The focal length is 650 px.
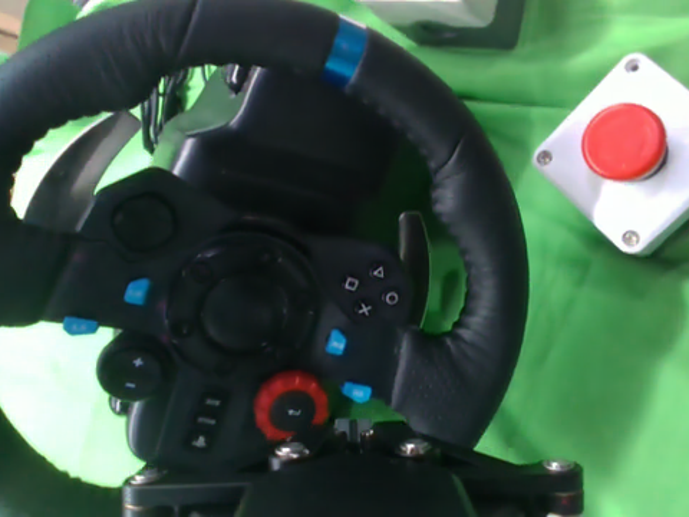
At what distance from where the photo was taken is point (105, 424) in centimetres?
59.1

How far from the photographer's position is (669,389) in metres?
0.350

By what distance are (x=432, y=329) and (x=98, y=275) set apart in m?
0.221

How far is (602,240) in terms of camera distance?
37.1 centimetres

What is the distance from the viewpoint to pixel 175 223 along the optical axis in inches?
11.40

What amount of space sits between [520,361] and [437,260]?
0.083 meters

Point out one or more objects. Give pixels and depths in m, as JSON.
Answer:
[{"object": "wheel", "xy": [462, 201], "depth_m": 0.297}, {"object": "red button", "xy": [640, 154], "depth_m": 0.275}]

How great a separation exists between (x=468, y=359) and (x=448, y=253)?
0.381 feet

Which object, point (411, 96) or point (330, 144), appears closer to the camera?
point (411, 96)

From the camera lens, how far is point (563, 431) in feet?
1.248

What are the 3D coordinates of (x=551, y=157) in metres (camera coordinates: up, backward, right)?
(0.051, -0.325, 0.105)

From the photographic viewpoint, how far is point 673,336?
1.147 feet

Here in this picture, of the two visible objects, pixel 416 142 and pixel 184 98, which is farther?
pixel 184 98

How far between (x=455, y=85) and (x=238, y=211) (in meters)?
0.195

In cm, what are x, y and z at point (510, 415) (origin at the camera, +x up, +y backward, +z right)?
(-9.7, -39.8, 10.2)

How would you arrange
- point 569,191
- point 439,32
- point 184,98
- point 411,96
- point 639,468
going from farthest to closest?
point 184,98, point 439,32, point 639,468, point 569,191, point 411,96

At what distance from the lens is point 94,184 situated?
0.308 meters

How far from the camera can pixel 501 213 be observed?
299mm
